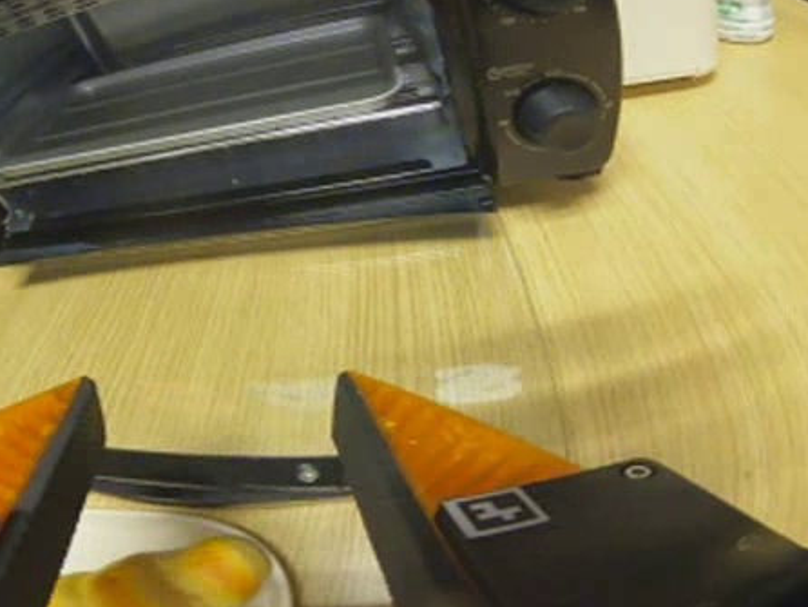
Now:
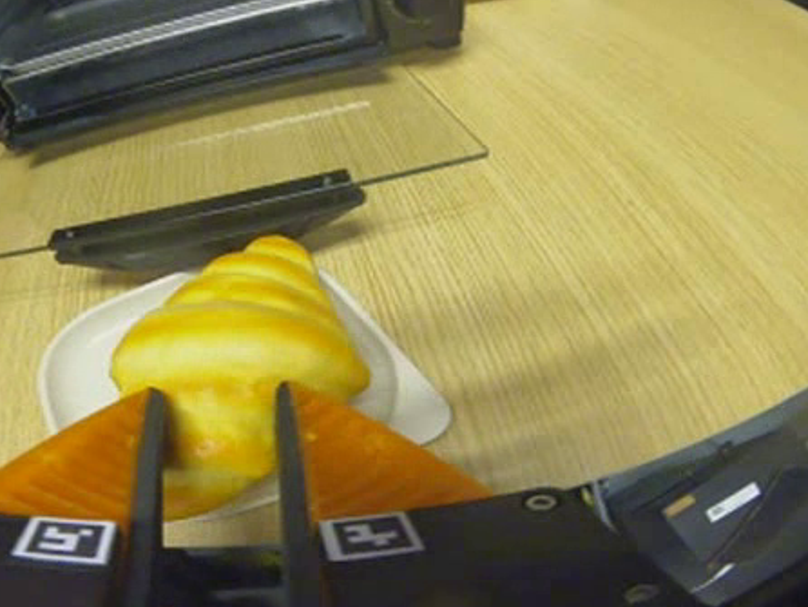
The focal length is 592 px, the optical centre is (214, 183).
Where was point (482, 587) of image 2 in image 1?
on the gripper
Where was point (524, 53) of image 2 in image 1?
[682, 189]
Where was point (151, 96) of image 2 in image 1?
[163, 218]
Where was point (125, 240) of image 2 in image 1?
hidden
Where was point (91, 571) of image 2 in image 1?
on the gripper
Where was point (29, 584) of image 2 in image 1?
on the gripper
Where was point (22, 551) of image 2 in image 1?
on the gripper
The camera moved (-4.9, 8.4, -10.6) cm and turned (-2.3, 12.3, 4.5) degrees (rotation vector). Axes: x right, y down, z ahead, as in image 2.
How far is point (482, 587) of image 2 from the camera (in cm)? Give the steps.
Same point in image 1: it moves with the camera, so can't triangulate
Depth by eye ≈ 5.5 cm
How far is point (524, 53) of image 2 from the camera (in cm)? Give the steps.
Same point in image 1: (682, 189)
Lens distortion: too large to triangulate
Depth by eye ≈ 37.4 cm
